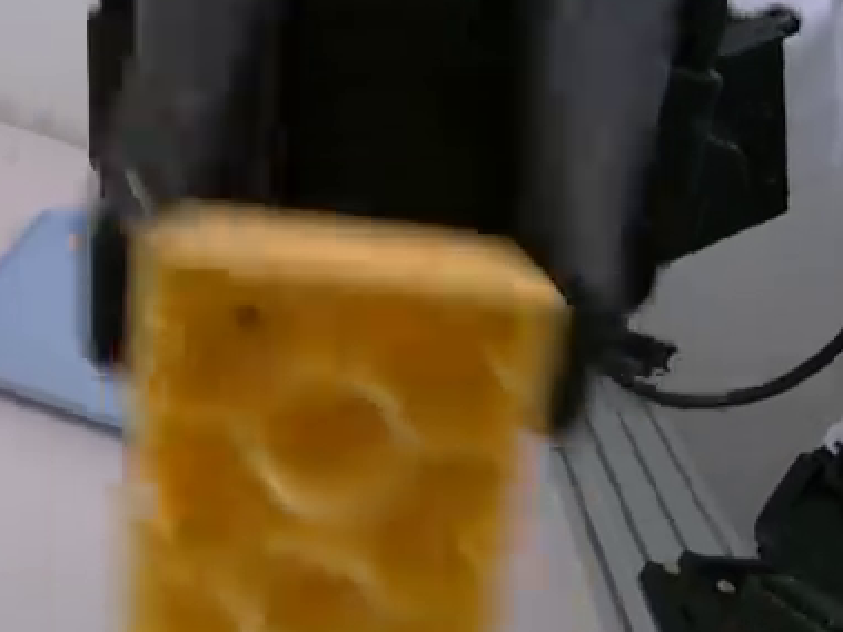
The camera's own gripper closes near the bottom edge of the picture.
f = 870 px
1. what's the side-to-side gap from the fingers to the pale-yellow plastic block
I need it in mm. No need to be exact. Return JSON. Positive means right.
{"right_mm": 2}
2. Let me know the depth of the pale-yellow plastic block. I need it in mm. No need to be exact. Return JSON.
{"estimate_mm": 68}
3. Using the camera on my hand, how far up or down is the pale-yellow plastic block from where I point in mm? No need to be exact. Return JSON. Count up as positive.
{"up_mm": 28}
